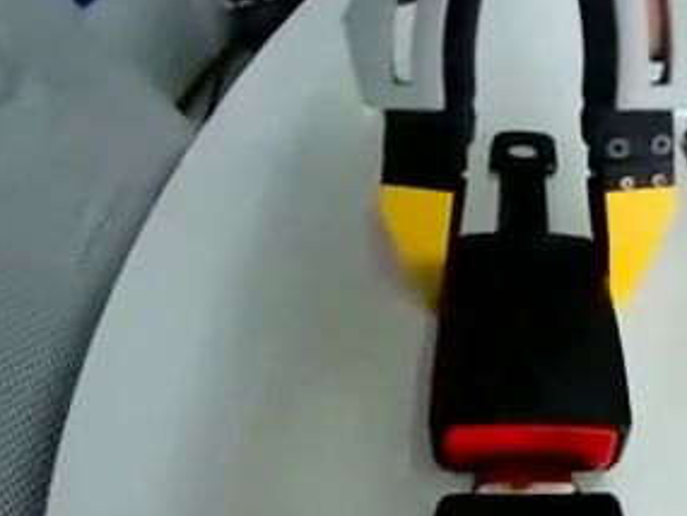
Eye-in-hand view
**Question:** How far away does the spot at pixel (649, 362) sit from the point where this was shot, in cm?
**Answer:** ~13.6 centimeters

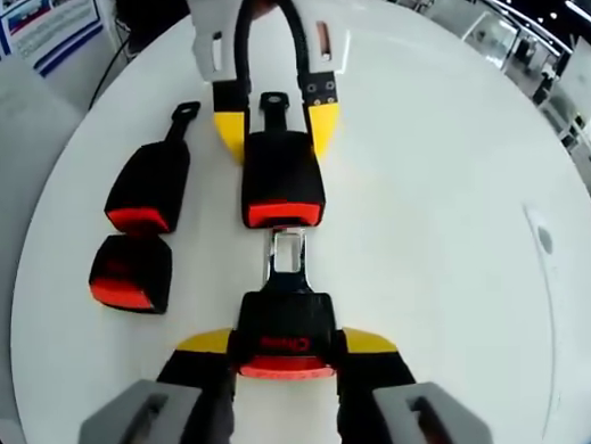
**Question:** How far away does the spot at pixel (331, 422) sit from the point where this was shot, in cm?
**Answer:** ~10.3 centimeters

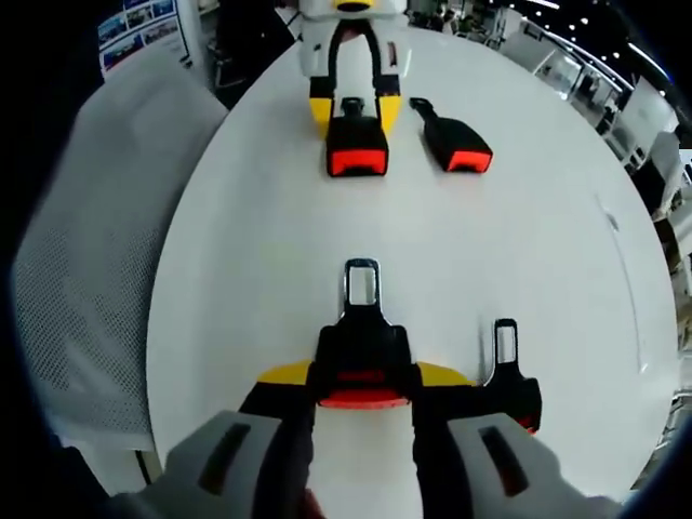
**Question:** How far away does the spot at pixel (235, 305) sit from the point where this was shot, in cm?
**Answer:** ~14.2 centimeters

